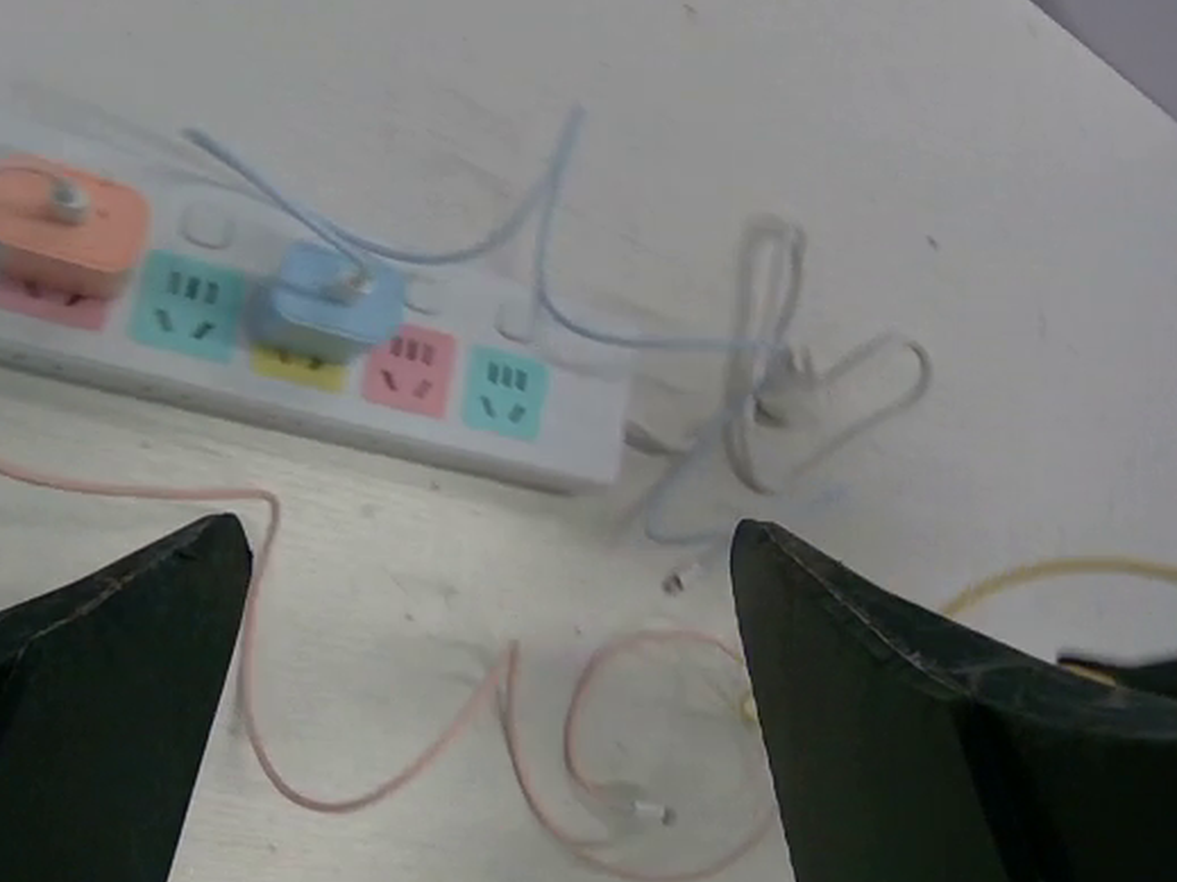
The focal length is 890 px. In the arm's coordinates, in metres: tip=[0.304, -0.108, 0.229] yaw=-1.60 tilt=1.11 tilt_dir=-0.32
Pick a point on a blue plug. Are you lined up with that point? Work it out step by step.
Blue plug: at (300, 318)
Where the gripper would land if lowered straight down: (223, 556)
Gap right in the image ≈ 0.006 m
Gap up in the image ≈ 0.075 m
Image right, in the arm's axes = (cos(yaw), sin(yaw)) = (cos(-1.60), sin(-1.60)) = (-0.029, -1.000)
Image up, in the arm's axes = (-sin(yaw), cos(yaw)) = (1.000, -0.029)
Move = gap right · image right + gap up · image up = 0.006 · (-0.029, -1.000) + 0.075 · (1.000, -0.029) = (0.075, -0.008) m
New position = tip + move = (0.304, -0.108) + (0.075, -0.008) = (0.379, -0.116) m
Distance to move = √(0.075² + (-0.008)²) = 0.075 m
Lined up (within 0.02 m)? 0.075 ≥ 0.02, so no
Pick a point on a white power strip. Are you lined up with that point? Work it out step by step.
White power strip: at (472, 395)
Where the gripper would land if lowered straight down: (223, 556)
Gap right in the image ≈ 0.085 m
Gap up in the image ≈ 0.064 m
Image right, in the arm's axes = (cos(yaw), sin(yaw)) = (cos(-1.60), sin(-1.60)) = (-0.029, -1.000)
Image up, in the arm's axes = (-sin(yaw), cos(yaw)) = (1.000, -0.029)
Move = gap right · image right + gap up · image up = 0.085 · (-0.029, -1.000) + 0.064 · (1.000, -0.029) = (0.062, -0.087) m
New position = tip + move = (0.304, -0.108) + (0.062, -0.087) = (0.366, -0.195) m
Distance to move = √(0.062² + (-0.087)²) = 0.107 m
Lined up (within 0.02 m)? 0.107 ≥ 0.02, so no
